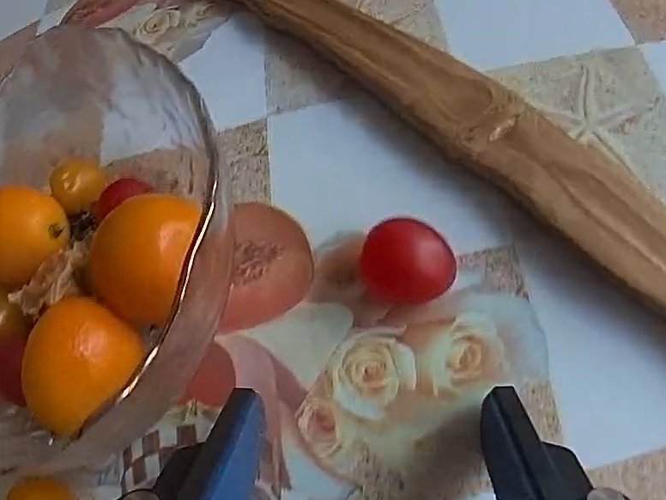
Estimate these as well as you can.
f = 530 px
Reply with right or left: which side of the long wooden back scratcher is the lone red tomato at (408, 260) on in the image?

Left.

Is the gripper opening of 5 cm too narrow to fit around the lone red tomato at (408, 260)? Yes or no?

No.

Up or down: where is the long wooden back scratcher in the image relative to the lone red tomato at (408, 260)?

Up.

